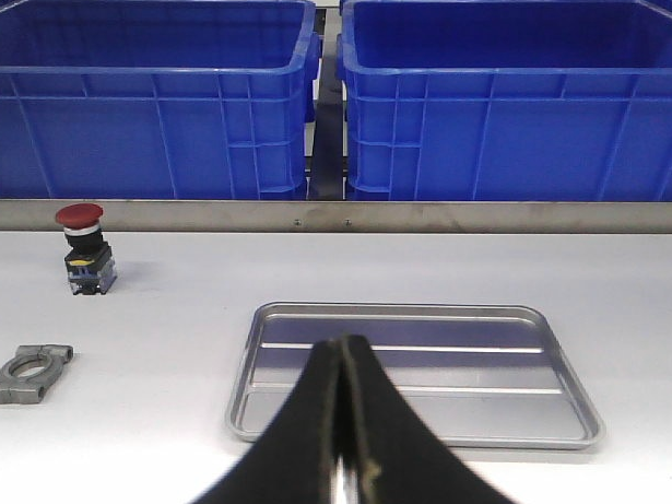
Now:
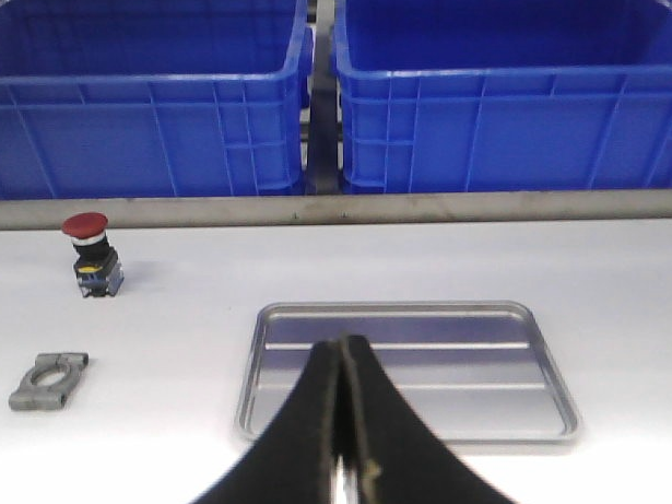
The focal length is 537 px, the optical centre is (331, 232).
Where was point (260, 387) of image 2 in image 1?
[254, 386]
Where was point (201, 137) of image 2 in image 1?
[203, 135]
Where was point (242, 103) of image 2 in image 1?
[246, 98]
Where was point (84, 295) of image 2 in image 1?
[74, 292]
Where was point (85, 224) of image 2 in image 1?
[79, 214]
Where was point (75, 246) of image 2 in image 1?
[68, 237]
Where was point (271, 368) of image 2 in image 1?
[266, 367]
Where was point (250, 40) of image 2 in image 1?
[257, 52]
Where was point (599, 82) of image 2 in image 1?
[611, 87]
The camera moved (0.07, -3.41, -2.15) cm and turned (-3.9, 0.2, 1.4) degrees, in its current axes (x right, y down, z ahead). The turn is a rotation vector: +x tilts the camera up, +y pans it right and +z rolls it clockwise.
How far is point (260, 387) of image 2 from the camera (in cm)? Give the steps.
Match in image 1: (254, 386)
Lens distortion: small
Without the rotation = (254, 386) rotated by (3.9, -0.2, -1.4) degrees = (257, 349)
Shift in y = 349 - 387 = -38 px
Pixels from centre = 349 - 232 = 117 px
Depth = (focal length · move down - pixels from centre · move ahead) / shift = (537 · (-3.41) - 117 · (-2.15)) / (-38) = (-1831.17 - (-251.55)) / (-38) = -1579.62 / (-38) = 41.6 cm
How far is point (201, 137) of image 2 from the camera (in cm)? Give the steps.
Match in image 1: (203, 135)
Lens distortion: small
Without the rotation = (203, 135) rotated by (3.9, -0.2, -1.4) degrees = (196, 100)
Shift in y = 100 - 137 = -37 px
Pixels from centre = 100 - 232 = -132 px
Depth = (focal length · move down - pixels from centre · move ahead) / shift = (537 · (-3.41) - (-132) · (-2.15)) / (-37) = (-1831.17 - 283.8) / (-37) = -2114.97 / (-37) = 57.2 cm
